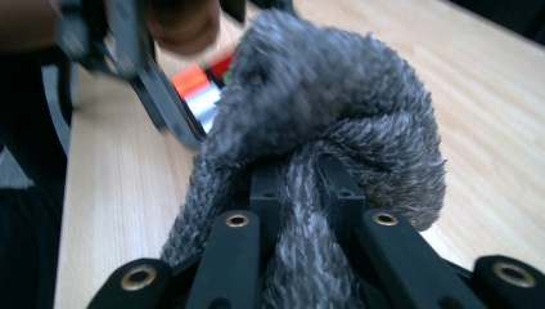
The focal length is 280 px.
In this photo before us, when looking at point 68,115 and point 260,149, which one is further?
point 68,115

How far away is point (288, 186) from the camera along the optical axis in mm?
82

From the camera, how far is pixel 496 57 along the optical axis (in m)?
0.372

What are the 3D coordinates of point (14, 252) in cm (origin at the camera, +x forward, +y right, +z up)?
(22.9, -21.2, -8.1)

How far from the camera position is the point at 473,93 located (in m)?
0.319

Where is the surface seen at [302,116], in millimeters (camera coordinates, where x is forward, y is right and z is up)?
(79, 9, 11)

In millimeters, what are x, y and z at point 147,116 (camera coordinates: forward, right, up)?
(282, -126, 38)

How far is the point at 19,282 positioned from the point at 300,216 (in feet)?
0.874

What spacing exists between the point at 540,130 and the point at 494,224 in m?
0.145

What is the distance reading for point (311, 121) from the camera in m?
0.081

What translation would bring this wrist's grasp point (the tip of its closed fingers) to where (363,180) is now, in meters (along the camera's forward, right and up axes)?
(-0.016, 0.023, -0.003)

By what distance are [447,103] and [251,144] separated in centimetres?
30.7

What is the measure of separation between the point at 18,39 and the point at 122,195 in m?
0.173

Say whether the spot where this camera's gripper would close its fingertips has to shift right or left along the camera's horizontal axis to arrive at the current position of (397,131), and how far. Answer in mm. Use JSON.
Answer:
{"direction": "right", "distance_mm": 31}

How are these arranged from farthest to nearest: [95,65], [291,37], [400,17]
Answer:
[400,17] > [95,65] > [291,37]

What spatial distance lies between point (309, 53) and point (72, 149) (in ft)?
0.850

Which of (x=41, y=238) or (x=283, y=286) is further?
(x=41, y=238)

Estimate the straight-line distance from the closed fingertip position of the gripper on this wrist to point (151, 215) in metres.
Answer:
0.146

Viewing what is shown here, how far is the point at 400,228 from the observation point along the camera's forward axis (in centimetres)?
6.5

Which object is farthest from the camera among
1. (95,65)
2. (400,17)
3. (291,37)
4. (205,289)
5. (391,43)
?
(400,17)

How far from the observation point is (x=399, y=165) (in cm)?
9.3

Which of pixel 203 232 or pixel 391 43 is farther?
pixel 391 43

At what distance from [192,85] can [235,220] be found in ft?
0.267

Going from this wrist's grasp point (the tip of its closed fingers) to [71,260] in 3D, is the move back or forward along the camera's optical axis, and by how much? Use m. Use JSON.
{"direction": "forward", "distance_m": 0.074}

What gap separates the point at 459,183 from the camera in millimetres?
236

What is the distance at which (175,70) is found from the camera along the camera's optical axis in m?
0.348

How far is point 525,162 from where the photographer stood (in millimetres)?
253
